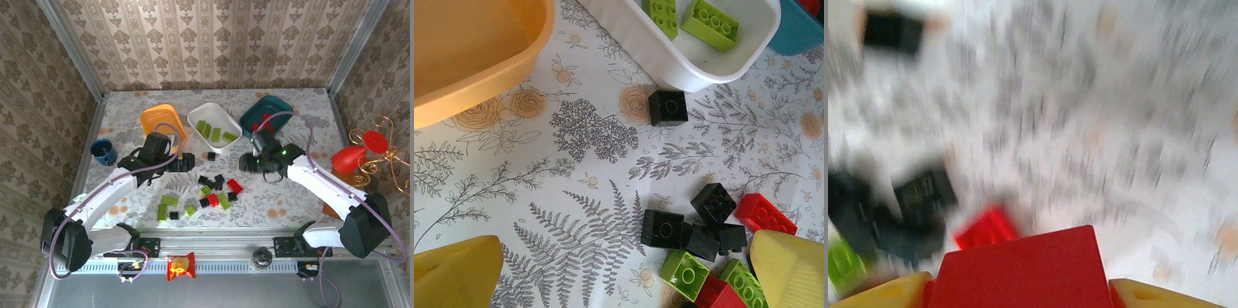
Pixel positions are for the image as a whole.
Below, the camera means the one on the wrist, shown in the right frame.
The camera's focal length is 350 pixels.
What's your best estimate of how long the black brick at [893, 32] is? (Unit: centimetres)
Roughly 3.6 cm.
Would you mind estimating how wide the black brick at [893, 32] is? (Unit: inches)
Roughly 0.9 in.
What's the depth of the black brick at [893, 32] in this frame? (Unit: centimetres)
Roughly 22.3 cm.
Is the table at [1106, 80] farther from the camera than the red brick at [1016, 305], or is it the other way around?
The table.
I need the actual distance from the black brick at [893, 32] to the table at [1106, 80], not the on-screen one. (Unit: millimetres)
Roughly 137 mm.
